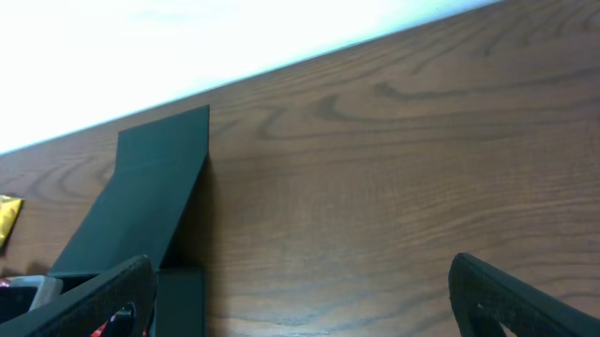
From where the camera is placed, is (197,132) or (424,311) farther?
(197,132)

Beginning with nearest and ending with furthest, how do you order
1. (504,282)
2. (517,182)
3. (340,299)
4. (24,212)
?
(504,282), (517,182), (340,299), (24,212)

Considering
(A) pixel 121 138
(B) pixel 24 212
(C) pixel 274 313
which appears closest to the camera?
(C) pixel 274 313

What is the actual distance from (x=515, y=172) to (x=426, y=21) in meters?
0.21

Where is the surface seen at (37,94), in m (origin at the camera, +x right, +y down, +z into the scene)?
(-0.446, -0.125, 0.517)

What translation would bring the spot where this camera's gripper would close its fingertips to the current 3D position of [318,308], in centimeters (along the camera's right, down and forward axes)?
(2.4, 12.3, 24.3)

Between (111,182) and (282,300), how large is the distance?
0.35 metres

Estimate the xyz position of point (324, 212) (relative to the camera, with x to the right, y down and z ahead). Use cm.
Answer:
(3.3, 5.4, 36.1)

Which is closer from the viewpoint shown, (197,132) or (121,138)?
(197,132)

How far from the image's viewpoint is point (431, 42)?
36.0 cm

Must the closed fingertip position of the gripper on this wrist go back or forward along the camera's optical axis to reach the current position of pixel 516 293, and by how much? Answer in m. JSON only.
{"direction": "back", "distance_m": 0.027}

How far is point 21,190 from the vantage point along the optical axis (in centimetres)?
63.3

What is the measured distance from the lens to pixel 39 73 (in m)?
0.47

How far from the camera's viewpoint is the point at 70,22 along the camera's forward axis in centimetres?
37.6

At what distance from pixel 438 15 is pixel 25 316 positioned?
1.426ft

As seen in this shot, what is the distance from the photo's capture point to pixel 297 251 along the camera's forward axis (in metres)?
0.36

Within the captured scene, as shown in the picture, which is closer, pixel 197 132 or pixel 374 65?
pixel 374 65

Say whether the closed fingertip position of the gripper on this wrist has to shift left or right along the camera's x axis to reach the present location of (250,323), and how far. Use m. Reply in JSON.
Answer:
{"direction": "left", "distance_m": 0.056}

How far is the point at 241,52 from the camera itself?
0.43 m

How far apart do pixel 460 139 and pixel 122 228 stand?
1.428 feet

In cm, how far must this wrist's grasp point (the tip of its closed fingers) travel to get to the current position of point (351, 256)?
25.8

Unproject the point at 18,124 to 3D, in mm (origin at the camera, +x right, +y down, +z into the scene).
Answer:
(-571, -86, 617)

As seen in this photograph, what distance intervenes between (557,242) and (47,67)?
0.67m

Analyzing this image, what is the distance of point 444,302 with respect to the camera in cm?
29.2

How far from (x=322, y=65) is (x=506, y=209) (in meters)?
0.27

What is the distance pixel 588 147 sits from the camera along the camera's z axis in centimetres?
27.7

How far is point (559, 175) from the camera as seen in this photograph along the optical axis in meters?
0.28
